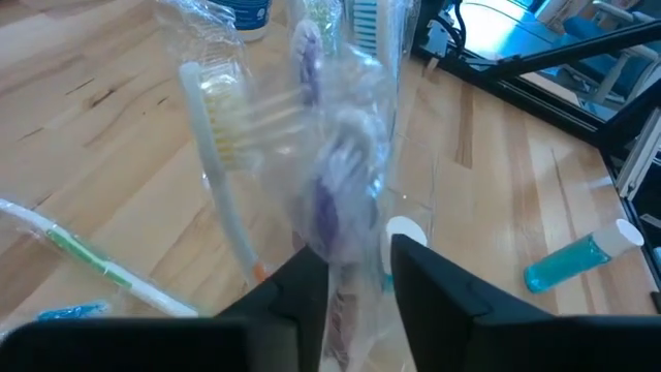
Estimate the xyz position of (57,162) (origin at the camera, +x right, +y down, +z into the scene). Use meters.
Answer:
(-0.191, -0.018, 0.230)

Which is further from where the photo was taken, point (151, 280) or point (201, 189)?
point (201, 189)

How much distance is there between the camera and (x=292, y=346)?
0.052 metres

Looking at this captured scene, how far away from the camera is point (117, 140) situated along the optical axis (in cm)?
25.6

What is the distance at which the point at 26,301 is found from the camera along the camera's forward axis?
177 millimetres

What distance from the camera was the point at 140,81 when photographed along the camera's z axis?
302mm

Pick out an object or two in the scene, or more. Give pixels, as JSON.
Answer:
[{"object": "wrapped toothbrush", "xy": [341, 186]}]

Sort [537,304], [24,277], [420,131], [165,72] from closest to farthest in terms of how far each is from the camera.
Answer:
[24,277], [537,304], [165,72], [420,131]

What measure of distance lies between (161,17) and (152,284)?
31.0 cm

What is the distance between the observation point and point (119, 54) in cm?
31.4

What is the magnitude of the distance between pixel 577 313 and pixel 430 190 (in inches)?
6.78

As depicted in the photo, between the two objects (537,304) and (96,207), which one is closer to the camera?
(96,207)

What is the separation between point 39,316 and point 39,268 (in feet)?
0.094

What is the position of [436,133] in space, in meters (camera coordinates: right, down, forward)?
(0.127, -0.068, 0.410)

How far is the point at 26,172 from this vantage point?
0.219 metres

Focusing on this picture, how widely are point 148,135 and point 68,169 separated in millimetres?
60

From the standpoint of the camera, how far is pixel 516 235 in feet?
1.122

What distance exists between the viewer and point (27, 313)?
174 mm
